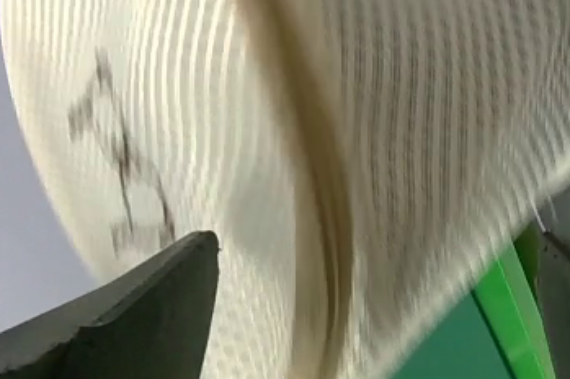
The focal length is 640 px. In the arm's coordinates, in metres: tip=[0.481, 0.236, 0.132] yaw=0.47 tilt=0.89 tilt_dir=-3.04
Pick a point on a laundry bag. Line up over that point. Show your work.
Laundry bag: at (374, 59)
Where the gripper would land: (372, 247)
Error right in the picture ≈ -0.006 m
Error up in the picture ≈ 0.043 m
Picture right, in the arm's axes = (cos(yaw), sin(yaw)) = (cos(0.47), sin(0.47)) = (0.892, 0.453)
Picture up, in the arm's axes = (-sin(yaw), cos(yaw)) = (-0.453, 0.892)
Move = error right × picture right + error up × picture up = -0.006 × (0.892, 0.453) + 0.043 × (-0.453, 0.892) = (-0.025, 0.036) m
Goal = tip + move = (0.481, 0.236) + (-0.025, 0.036) = (0.456, 0.272) m
Length of the move = √((-0.025)² + 0.036²) = 0.044 m
Lined up to begin with (within 0.02 m)? 0.044 ≥ 0.02, so no
